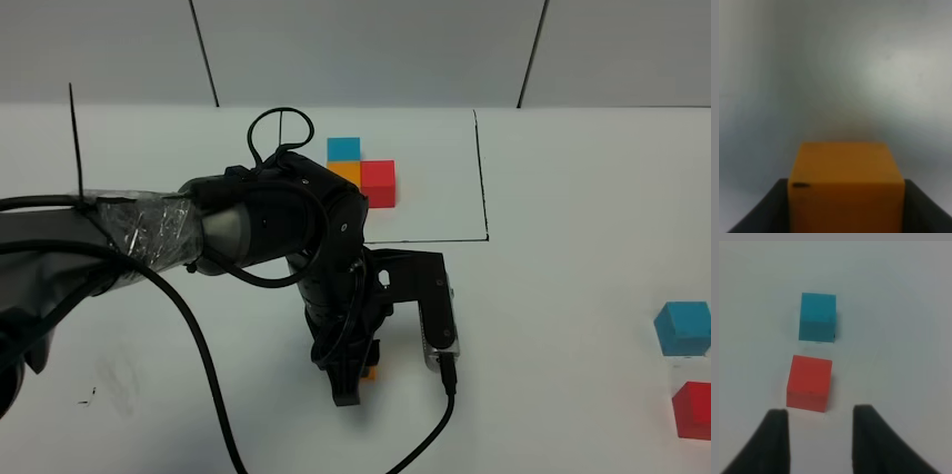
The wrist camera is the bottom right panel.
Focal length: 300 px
Q: Estimate how far from the lens the red cube at (810, 382) is.
A: 343 mm
Q: Tell me how wide the red cube at (810, 382) is.
A: 47 mm
